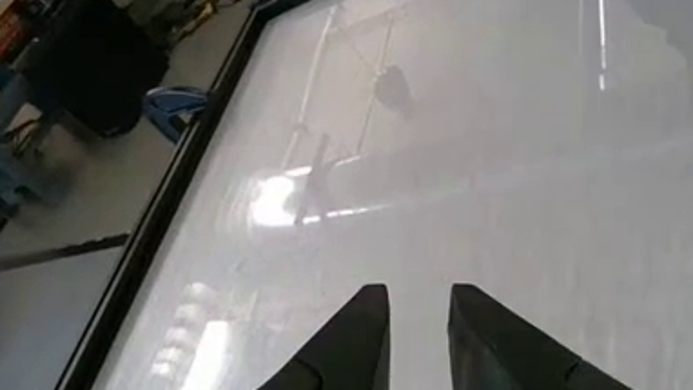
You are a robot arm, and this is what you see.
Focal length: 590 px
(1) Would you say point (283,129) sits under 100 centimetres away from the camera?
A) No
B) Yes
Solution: B
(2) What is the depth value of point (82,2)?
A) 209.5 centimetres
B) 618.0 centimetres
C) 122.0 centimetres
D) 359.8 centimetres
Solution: D
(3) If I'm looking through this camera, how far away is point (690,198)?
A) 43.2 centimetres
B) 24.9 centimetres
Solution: B
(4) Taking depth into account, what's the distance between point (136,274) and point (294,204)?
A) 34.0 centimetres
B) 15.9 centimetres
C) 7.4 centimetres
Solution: B
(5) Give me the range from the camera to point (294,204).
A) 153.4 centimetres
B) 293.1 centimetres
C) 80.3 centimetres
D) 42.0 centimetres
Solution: D
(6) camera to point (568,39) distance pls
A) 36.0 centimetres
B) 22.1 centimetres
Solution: A
